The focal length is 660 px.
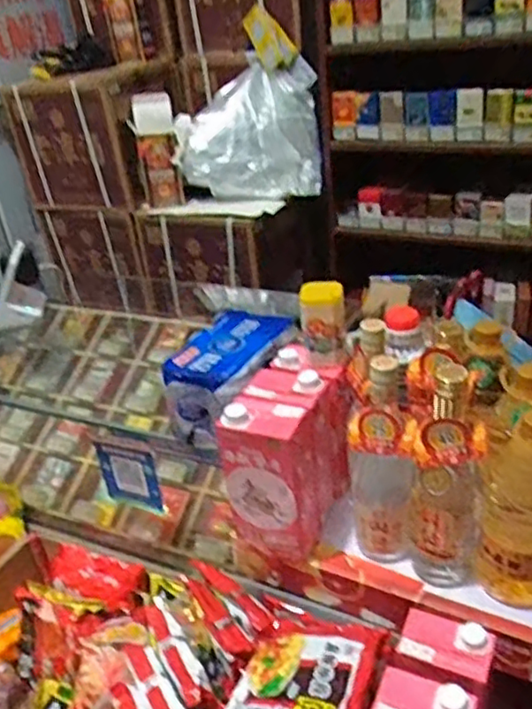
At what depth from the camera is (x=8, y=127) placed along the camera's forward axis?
5.786 ft

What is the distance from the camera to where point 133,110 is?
65.82 inches

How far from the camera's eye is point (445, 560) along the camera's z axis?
0.743m

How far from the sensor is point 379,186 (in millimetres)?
1728

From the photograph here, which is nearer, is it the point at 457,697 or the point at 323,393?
the point at 457,697

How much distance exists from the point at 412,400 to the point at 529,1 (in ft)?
3.468

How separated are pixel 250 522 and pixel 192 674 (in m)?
0.181

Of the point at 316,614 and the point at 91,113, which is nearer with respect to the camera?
the point at 316,614

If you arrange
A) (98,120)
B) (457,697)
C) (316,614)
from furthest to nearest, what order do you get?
(98,120) → (316,614) → (457,697)

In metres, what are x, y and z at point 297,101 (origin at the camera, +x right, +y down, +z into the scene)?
(0.079, -0.637, 1.662)

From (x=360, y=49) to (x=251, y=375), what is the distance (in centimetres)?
106.0

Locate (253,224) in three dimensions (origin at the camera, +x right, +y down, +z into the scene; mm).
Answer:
(-30, -305, 1554)

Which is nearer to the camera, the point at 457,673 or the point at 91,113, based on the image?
the point at 457,673

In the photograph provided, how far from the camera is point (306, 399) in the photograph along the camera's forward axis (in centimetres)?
76.6

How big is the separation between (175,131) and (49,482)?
0.918 meters

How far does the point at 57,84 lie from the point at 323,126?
0.664m

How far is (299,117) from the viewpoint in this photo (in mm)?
1679

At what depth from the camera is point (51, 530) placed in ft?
3.975

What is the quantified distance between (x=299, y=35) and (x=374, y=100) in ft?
0.787

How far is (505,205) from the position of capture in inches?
64.54

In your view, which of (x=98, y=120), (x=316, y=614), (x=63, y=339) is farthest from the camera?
(x=98, y=120)

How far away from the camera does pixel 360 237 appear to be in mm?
1871

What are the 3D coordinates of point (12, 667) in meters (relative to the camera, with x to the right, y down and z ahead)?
(-0.420, 0.519, 1.079)
